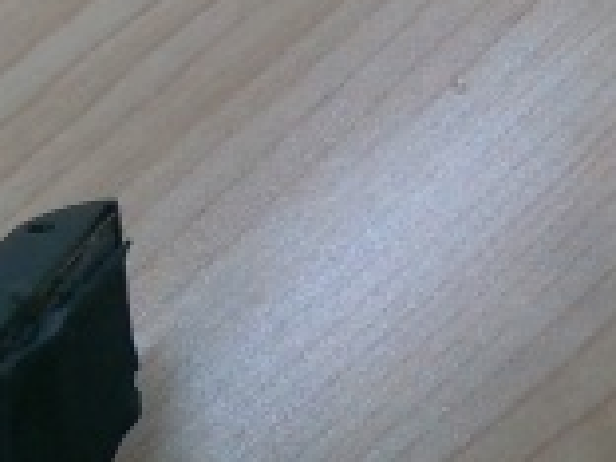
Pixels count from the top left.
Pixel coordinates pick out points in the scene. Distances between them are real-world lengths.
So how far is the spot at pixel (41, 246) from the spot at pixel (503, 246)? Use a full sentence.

The distance separating the spot at pixel (41, 246) and the spot at pixel (503, 246) is roughly 67 mm.

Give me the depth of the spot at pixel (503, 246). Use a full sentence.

Relative to the camera, the spot at pixel (503, 246) sits at a depth of 125 mm.

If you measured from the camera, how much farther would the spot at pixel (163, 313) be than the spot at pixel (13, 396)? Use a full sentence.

The depth of the spot at pixel (163, 313) exceeds that of the spot at pixel (13, 396) by 48 mm.

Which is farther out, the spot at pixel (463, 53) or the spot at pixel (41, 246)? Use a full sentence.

Given the spot at pixel (463, 53) and the spot at pixel (41, 246), the farther one from the lens is the spot at pixel (463, 53).

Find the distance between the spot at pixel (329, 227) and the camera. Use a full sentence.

In this image, the depth of the spot at pixel (329, 227) is roughly 126 mm.

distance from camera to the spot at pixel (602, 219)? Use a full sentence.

The distance from the camera to the spot at pixel (602, 219) is 127 mm.

